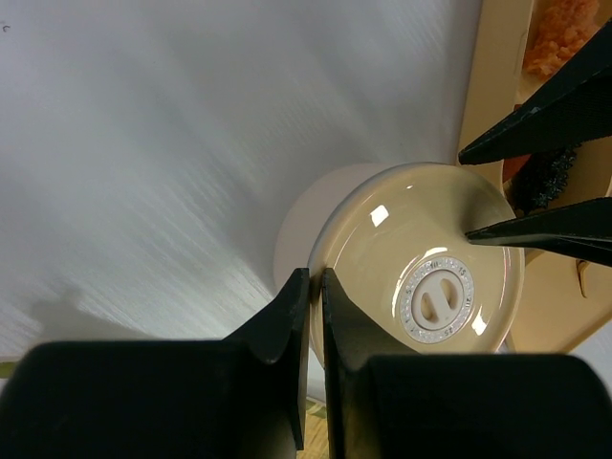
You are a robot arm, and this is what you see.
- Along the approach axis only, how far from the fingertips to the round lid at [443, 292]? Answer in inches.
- Approximately 0.4 in.
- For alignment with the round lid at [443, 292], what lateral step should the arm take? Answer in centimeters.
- From here, 6.1 cm to the right.
